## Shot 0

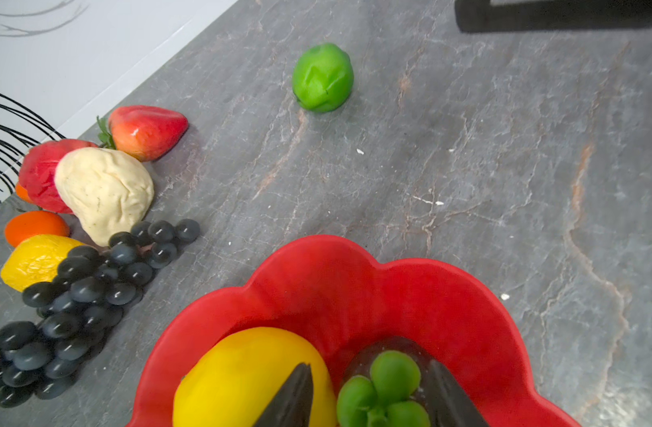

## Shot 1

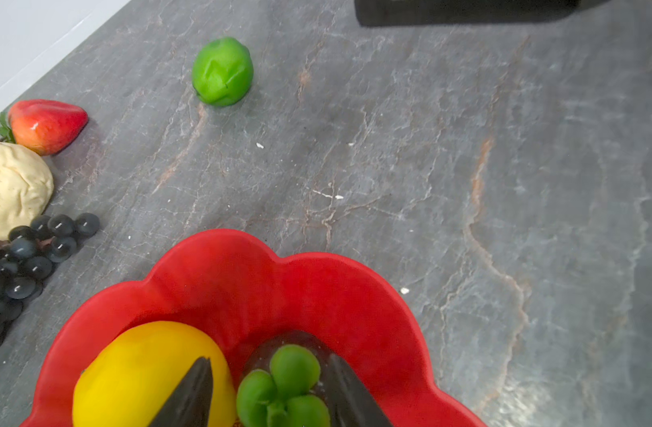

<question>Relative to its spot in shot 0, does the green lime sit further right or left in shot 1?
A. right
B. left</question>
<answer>B</answer>
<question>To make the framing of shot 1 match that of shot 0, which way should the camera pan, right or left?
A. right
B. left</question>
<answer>B</answer>
